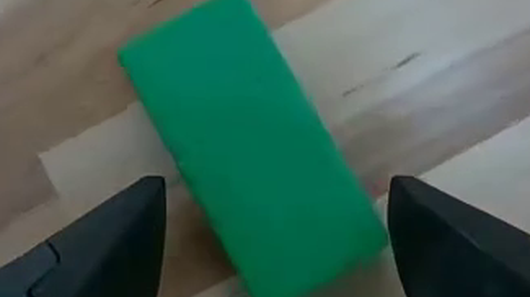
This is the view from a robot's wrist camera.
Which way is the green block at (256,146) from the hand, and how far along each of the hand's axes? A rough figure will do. left: 1 cm; up: 1 cm; forward: 0 cm
